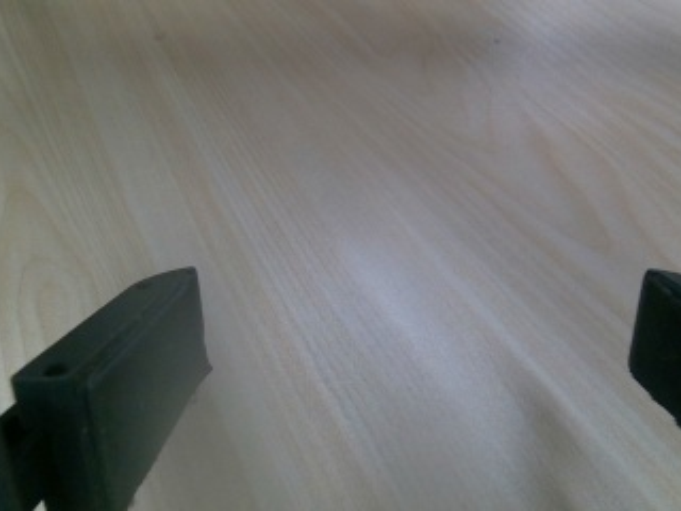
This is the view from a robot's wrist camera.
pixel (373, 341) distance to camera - 14.2 cm
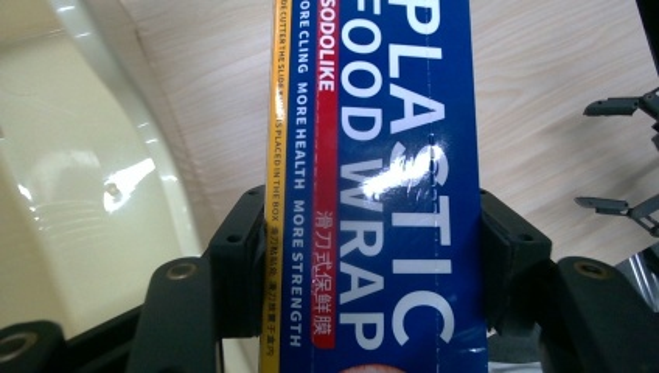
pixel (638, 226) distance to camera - 42.1 cm
